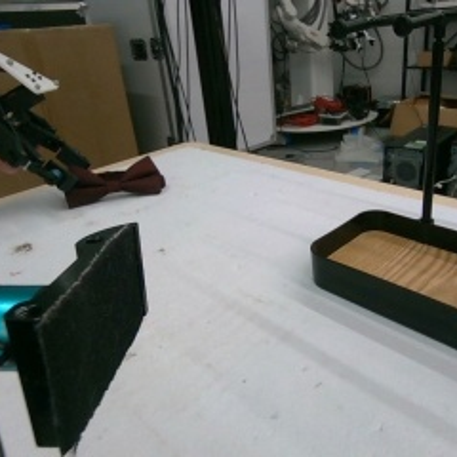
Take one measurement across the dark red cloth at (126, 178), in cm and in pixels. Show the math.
Actual size ≈ 10.7 cm
Endpoints: (73, 187), (158, 173)
Size in pixels = √((158 - 73)² + (187 - 173)²) = 86 px
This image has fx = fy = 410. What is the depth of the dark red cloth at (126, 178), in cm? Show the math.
Depth = focal length × actual size / size in pixels = 410 × 10.7 / 86 = 51.0 cm
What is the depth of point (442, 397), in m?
0.23
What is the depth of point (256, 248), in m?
0.39
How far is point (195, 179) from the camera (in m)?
0.58
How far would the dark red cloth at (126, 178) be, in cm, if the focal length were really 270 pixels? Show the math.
Depth = focal length × actual size / size in pixels = 270 × 10.7 / 86 = 33.6 cm
